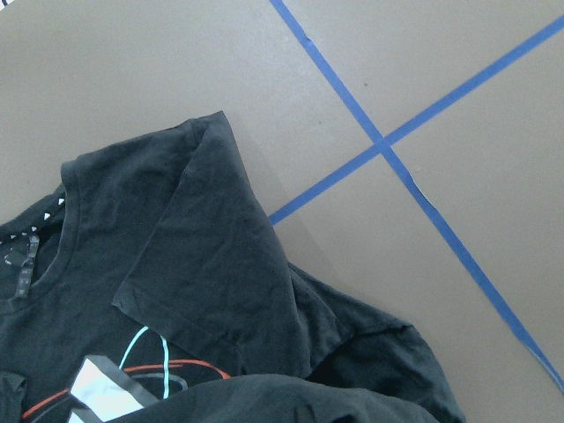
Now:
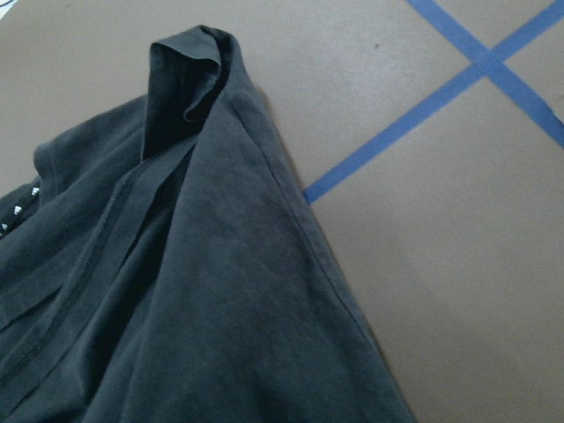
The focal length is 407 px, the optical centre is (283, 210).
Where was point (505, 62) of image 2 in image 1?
[391, 146]
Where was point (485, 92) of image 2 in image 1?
[380, 163]
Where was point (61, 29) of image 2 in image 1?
[53, 55]
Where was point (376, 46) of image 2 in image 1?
[320, 122]
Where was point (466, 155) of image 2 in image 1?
[368, 199]
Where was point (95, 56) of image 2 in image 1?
[95, 89]
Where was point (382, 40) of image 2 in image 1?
[323, 120]
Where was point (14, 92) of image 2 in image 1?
[9, 107]
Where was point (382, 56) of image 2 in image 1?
[323, 131]
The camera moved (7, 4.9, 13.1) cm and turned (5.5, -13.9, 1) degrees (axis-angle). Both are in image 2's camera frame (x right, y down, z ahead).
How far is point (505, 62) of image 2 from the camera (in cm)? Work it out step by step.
Match in image 1: (391, 146)
Lens distortion: small
Without the rotation = (391, 146) rotated by (-5.5, 13.9, -1) degrees = (503, 178)
Shift in y = 178 - 62 = 116 px
Pixels from centre = 178 - 210 = -32 px
Depth = (focal length · move down - pixels from centre · move ahead) / shift = (407 · 4.9 - (-32) · 13.1) / 116 = (1994.3 - (-419.2)) / 116 = 2413.5 / 116 = 20.8 cm
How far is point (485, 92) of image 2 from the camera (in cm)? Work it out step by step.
Match in image 1: (380, 163)
Lens distortion: small
Without the rotation = (380, 163) rotated by (-5.5, 13.9, -1) degrees = (491, 197)
Shift in y = 197 - 92 = 105 px
Pixels from centre = 197 - 210 = -13 px
Depth = (focal length · move down - pixels from centre · move ahead) / shift = (407 · 4.9 - (-13) · 13.1) / 105 = (1994.3 - (-170.3)) / 105 = 2164.6 / 105 = 20.6 cm
